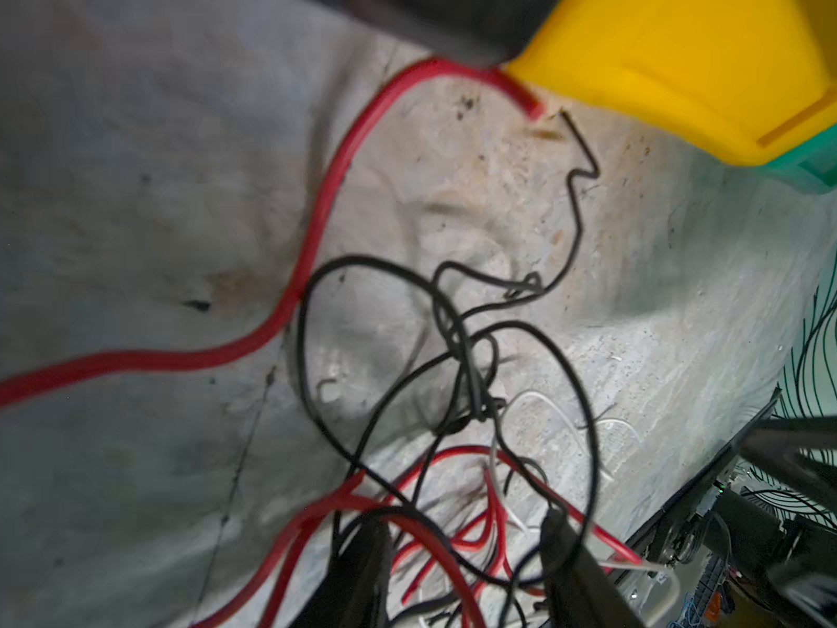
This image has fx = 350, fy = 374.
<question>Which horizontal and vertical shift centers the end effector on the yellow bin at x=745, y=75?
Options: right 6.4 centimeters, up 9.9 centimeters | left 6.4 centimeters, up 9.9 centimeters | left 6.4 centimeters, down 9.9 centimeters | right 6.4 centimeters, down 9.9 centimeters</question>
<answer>right 6.4 centimeters, up 9.9 centimeters</answer>
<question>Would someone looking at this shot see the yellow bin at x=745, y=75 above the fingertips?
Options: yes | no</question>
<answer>yes</answer>
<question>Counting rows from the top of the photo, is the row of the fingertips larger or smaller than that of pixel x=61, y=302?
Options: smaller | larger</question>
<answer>larger</answer>
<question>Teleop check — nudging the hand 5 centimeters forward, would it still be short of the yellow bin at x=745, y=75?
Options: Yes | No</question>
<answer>No</answer>
